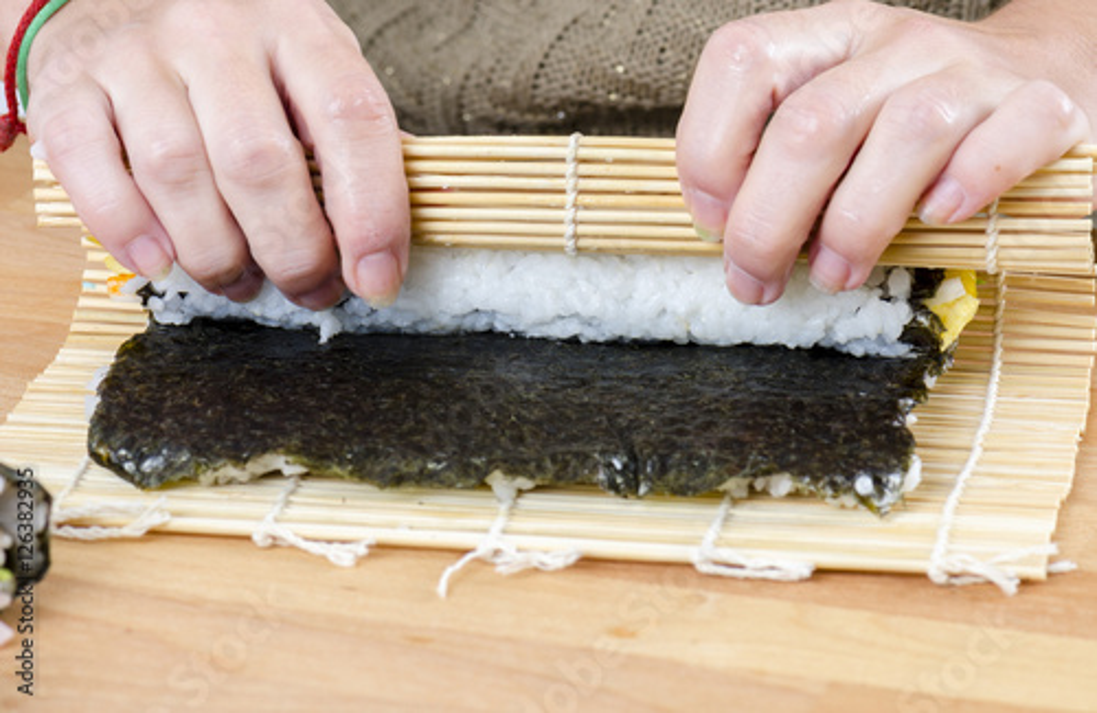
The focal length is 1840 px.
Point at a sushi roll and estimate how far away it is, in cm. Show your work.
Position in the image: (543, 382)
Opposite edges: (102, 389), (944, 363)
Size in pixels = √((944 - 102)² + (389 - 363)²) = 842 px
Real size ≈ 19.5 cm
Distance from the camera = focal length × real size / size in pixels = 1840 × 19.5 / 842 = 42.6 cm
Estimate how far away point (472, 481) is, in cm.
39.4
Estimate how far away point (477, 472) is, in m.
0.394
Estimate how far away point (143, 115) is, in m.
0.422
